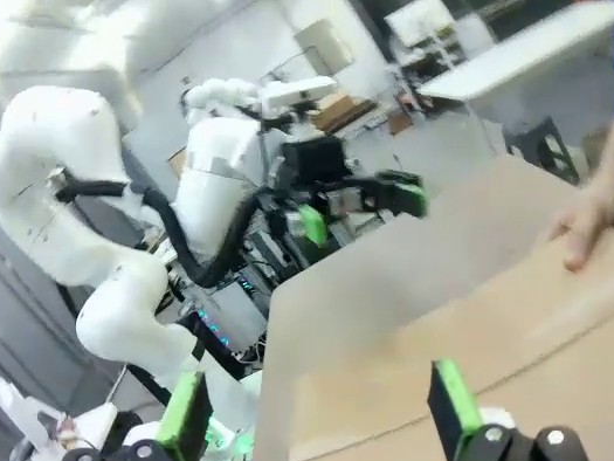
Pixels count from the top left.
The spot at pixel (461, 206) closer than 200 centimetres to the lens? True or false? true
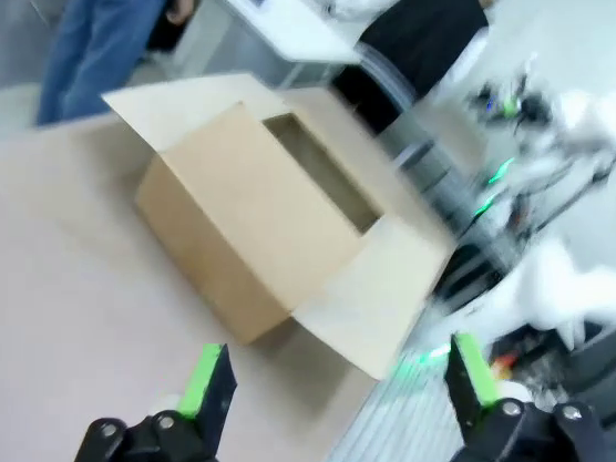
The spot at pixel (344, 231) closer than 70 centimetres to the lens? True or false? true
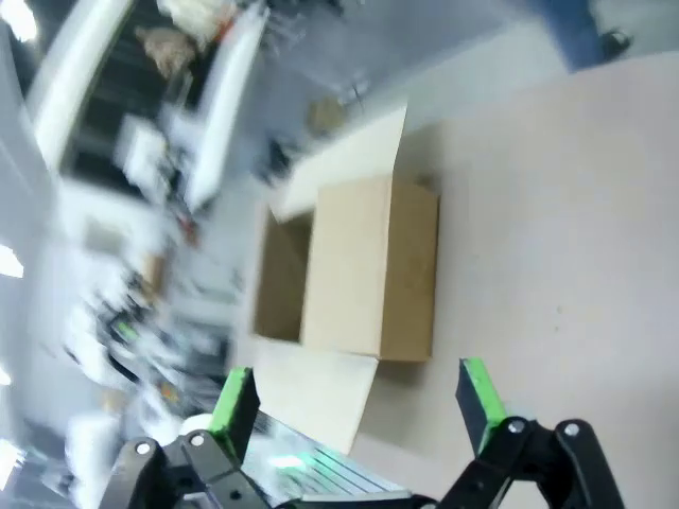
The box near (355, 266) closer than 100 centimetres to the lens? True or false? true
